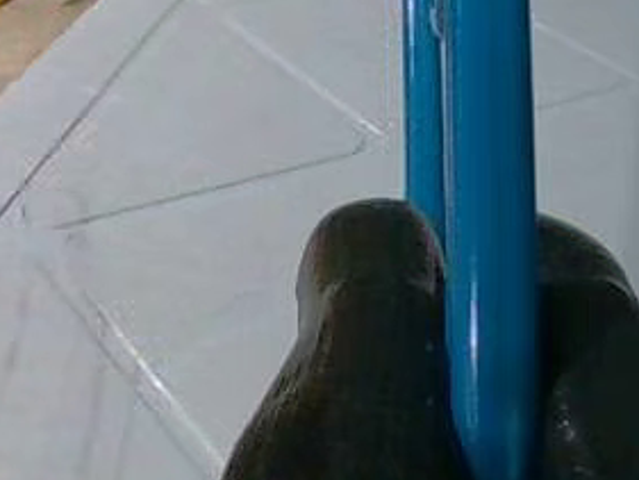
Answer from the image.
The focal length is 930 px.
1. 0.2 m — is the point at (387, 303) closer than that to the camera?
yep
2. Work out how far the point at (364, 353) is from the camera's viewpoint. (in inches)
Maybe 2.7 in.
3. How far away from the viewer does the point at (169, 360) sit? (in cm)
It's roughly 25.6 cm from the lens.
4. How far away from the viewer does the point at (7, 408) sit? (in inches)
Around 9.4 in.
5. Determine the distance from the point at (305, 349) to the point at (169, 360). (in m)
It comes to 0.188 m.
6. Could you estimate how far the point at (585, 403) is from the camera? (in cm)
About 6.4 cm from the camera.
